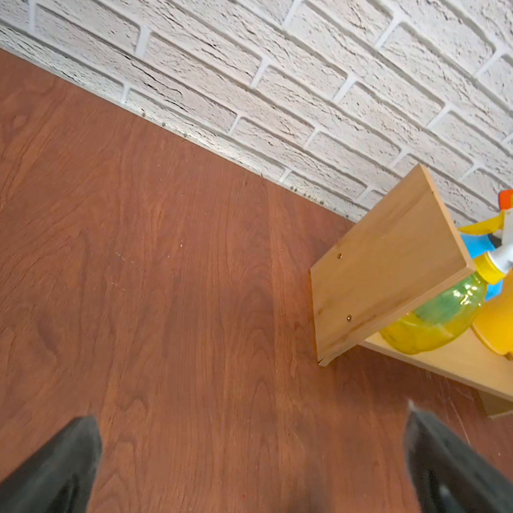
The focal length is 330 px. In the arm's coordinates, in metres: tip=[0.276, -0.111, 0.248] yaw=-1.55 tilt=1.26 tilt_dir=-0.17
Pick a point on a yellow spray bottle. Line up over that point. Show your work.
Yellow spray bottle: pixel (439, 321)
Going straight down, the gripper lands at: (101, 509)
Gap right in the picture ≈ 0.286 m
Gap up in the picture ≈ 0.153 m
Picture right, in the arm's axes = (cos(yaw), sin(yaw)) = (cos(-1.55), sin(-1.55)) = (0.021, -1.000)
Picture up, in the arm's axes = (-sin(yaw), cos(yaw)) = (1.000, 0.021)
Move = gap right · picture right + gap up · picture up = 0.286 · (0.021, -1.000) + 0.153 · (1.000, 0.021) = (0.159, -0.283) m
Goal = tip + move = (0.276, -0.111) + (0.159, -0.283) = (0.435, -0.394) m
Distance to move = √(0.159² + (-0.283)²) = 0.325 m
Lined up before moving (within 0.02 m)? 0.325 ≥ 0.02, so no
